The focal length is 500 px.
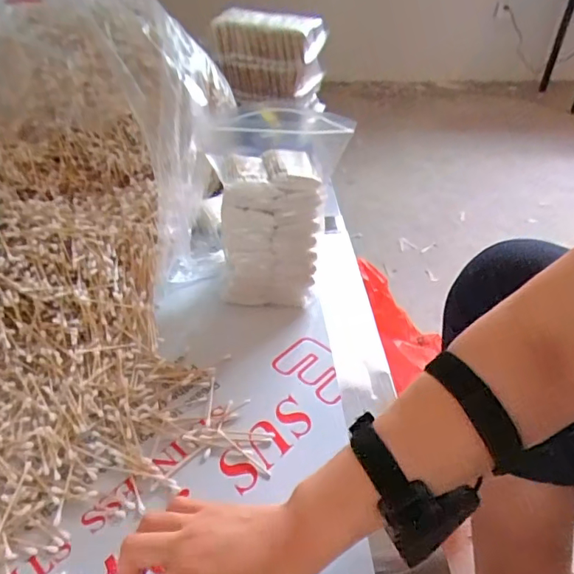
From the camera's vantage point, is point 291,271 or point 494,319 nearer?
point 494,319

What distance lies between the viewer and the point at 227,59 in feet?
3.353

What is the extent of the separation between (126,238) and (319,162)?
260 millimetres

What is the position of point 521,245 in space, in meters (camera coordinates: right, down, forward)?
(0.219, -0.039, 0.465)

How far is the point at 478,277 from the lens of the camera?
18.95 inches

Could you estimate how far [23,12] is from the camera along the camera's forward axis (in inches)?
30.75

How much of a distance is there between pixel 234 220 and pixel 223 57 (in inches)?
23.31

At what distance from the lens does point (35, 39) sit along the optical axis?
29.97 inches

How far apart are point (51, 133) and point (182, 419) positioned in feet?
1.707

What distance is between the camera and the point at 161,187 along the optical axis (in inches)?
26.61

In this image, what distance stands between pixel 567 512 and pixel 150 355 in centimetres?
45.0

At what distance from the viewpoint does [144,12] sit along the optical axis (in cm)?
77.9

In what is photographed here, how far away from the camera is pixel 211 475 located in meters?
0.470

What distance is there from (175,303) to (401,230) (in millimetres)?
1106

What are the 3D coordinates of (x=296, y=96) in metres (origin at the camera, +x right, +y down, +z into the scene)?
(0.021, -0.406, 1.062)

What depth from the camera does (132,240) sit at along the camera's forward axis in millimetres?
641

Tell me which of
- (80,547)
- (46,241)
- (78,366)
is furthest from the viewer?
(46,241)

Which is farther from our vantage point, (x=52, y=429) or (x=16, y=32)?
(x=16, y=32)

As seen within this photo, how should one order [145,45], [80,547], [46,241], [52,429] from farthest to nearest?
[145,45]
[46,241]
[52,429]
[80,547]

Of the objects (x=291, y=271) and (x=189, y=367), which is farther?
(x=291, y=271)

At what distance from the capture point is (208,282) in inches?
27.68

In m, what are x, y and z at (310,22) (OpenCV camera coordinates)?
(0.051, -0.576, 1.088)

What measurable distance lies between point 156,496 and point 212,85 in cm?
61.8
